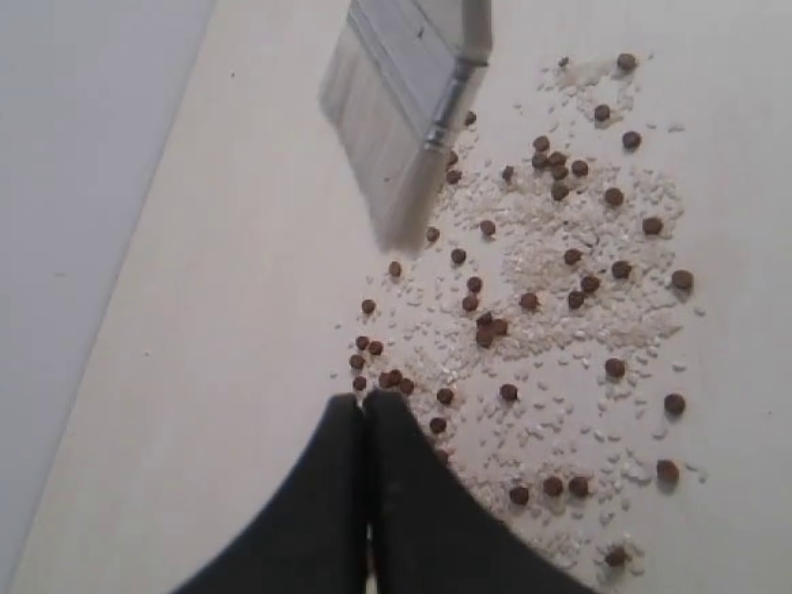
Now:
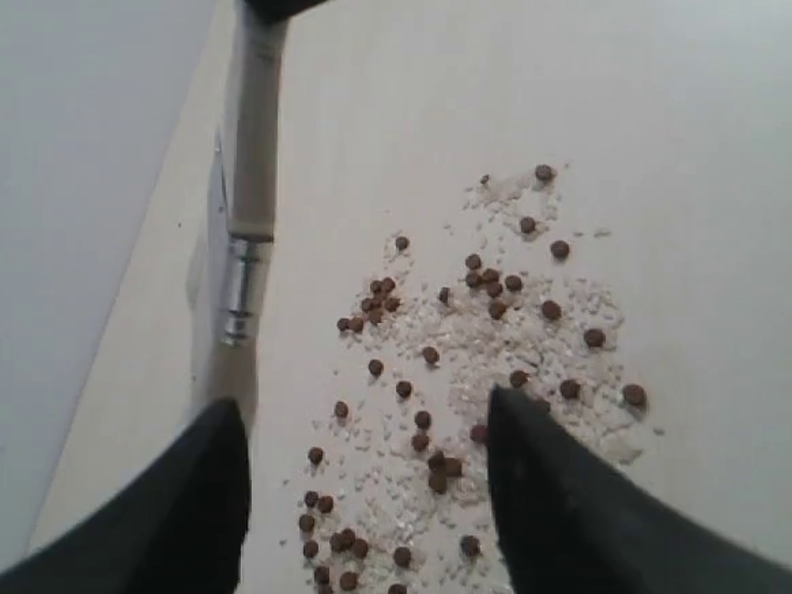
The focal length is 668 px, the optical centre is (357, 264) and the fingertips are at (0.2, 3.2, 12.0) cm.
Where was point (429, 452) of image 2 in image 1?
[478, 313]
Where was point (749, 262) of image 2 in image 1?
out of view
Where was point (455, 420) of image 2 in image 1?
[505, 287]
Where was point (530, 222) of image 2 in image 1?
[605, 110]
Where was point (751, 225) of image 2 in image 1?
out of view
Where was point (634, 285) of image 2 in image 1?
[699, 180]
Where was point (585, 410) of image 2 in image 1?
[633, 289]
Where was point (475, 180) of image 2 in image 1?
[553, 61]
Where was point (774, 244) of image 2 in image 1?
out of view
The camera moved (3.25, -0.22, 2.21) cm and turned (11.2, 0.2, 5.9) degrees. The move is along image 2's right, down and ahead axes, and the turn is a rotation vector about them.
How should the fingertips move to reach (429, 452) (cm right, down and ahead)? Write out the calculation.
Same point in image 1: (478, 313)
Lens distortion: small
With the camera's turn undone = (478, 313) rotated by (-11.2, -0.2, -5.9) degrees = (491, 434)
Parallax in x = 491 - 429 = 62 px
Pixels from centre = 491 - 357 = 134 px
Depth = (focal length × move right - pixels from centre × move ahead) / parallax = (668 × 3.25 - 134 × 2.21) / 62 = (2171 - 296.14) / 62 = 1874.86 / 62 = 30.2 cm
Right of the camera = (x - centre x) × depth / focal length = (429 - 357) × 30.2 / 668 = 3.3 cm
Down from the camera = (y - centre y) × depth / focal length = (452 - 264) × 30.2 / 668 = 8.5 cm
From the fingertips = (right, down, depth) - fingertips = (3.3, 8.5, 30.2) - (0.2, 3.2, 12.0) = (3.1, 5.3, 18.2) cm
If I closed now, would that point be between the fingertips? no
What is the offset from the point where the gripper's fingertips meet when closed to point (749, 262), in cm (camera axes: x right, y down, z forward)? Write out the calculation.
Same point in image 1: out of view, so can't triangulate
Depth by eye ≈ 24.4 cm
Right of the camera ≈ 14.1 cm
Down from the camera ≈ -0.1 cm
From the fingertips = (right, down, depth) - fingertips = (14.1, -0.1, 24.4) - (0.2, 3.2, 12.0) = (13.9, -3.3, 12.4) cm
If I closed now, would that point be between the fingertips? no
